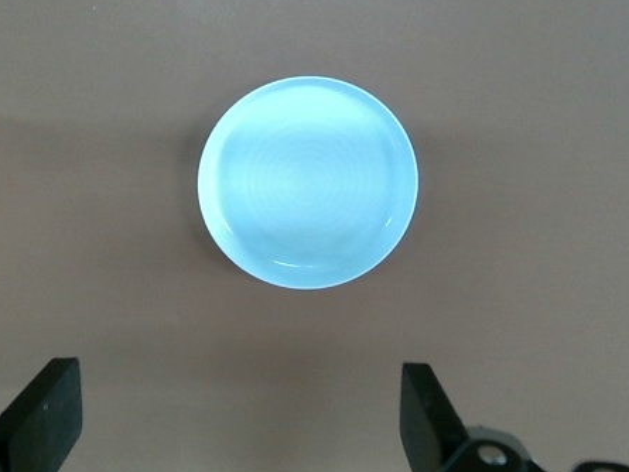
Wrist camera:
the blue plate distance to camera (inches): 18.6
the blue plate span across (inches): 7.3
